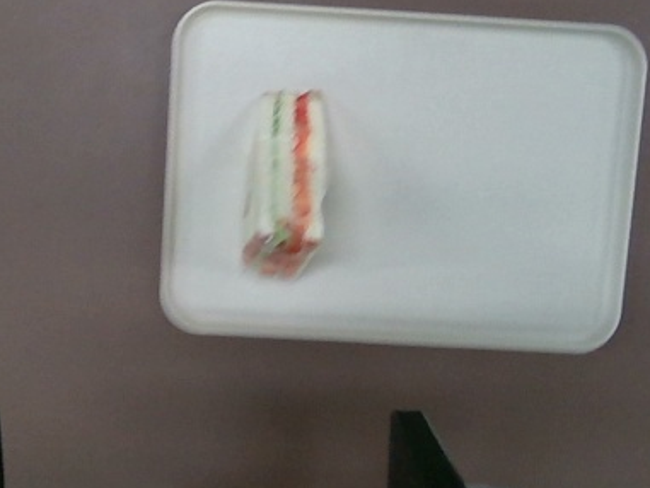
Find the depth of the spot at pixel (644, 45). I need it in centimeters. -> From the lens, the spot at pixel (644, 45) is about 55.2 cm away.
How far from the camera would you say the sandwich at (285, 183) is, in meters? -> The estimated depth of the sandwich at (285, 183) from the camera is 0.458 m.
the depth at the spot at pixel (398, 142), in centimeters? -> Measured from the camera, the spot at pixel (398, 142) is 54.1 cm away.
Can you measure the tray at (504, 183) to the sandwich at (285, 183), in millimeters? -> Going straight from the tray at (504, 183) to the sandwich at (285, 183) covers 198 mm.
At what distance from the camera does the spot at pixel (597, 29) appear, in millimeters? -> Seen from the camera, the spot at pixel (597, 29) lies at a depth of 545 mm.
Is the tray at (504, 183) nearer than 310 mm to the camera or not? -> No
